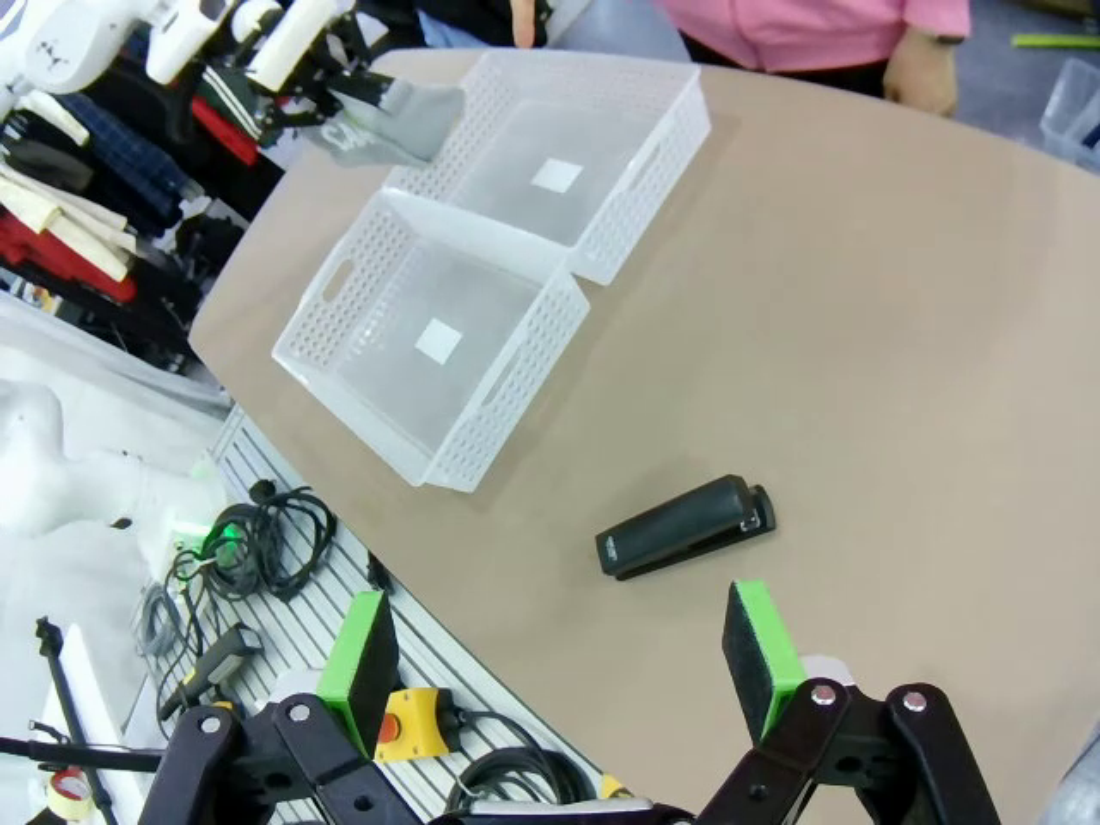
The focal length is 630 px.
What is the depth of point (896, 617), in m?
0.342
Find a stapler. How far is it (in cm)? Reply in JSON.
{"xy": [688, 525], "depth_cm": 38.2}
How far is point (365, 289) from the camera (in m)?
0.664
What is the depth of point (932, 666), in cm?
32.0
